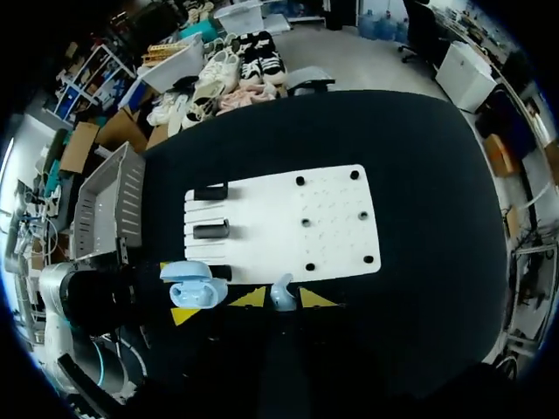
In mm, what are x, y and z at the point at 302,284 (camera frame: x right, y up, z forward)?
(27, -91, 245)

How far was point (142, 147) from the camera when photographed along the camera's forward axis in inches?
42.92

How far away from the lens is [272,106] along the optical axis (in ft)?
1.020

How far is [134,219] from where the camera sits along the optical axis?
0.291m

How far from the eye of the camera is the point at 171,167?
1.066ft

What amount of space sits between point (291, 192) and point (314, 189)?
3.3 centimetres

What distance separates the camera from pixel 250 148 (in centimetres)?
29.8

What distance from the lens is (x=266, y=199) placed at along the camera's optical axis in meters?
0.267

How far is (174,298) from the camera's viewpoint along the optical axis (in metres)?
0.131

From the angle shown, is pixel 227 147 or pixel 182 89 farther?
pixel 182 89

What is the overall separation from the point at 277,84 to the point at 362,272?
0.737 m

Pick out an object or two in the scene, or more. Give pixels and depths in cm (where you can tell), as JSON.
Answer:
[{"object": "case", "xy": [195, 286], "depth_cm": 13.2}, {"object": "small blue earbud", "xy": [281, 291]}]

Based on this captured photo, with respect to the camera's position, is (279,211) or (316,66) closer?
(279,211)

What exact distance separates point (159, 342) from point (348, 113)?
0.590 metres

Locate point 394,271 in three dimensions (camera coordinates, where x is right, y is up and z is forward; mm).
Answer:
(163, -76, 228)

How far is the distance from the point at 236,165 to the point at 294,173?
0.104m

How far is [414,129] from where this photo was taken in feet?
0.847

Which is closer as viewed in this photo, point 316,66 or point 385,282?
point 385,282
